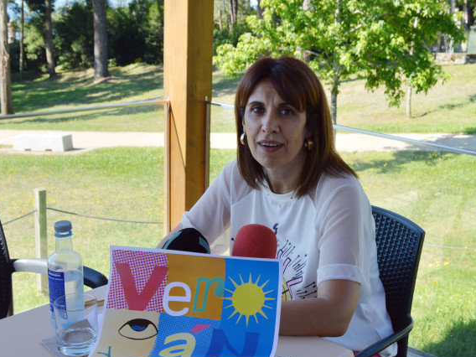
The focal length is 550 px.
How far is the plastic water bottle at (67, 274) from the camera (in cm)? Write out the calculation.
Edges: (67, 220), (54, 329)
Actual size ≈ 20.9 cm
Size in the image = √((67 - 54)² + (329 - 220)²) = 110 px
Distance = focal length × actual size / size in the image = 550 × 20.9 / 110 = 104.5 cm
